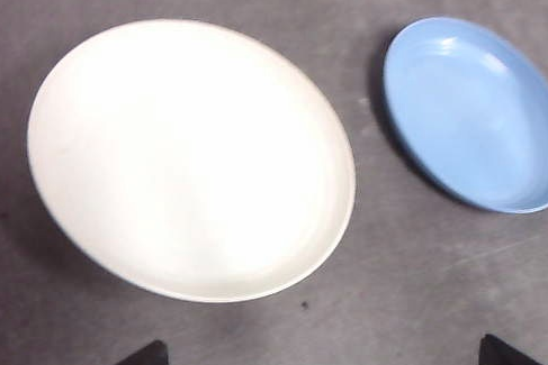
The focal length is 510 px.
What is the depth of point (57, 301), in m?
0.278
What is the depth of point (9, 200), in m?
0.288
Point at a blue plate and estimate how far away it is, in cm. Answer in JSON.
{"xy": [479, 115], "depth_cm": 47.7}
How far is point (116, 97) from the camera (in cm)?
33.4
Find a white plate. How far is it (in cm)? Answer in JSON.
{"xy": [191, 161], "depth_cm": 34.2}
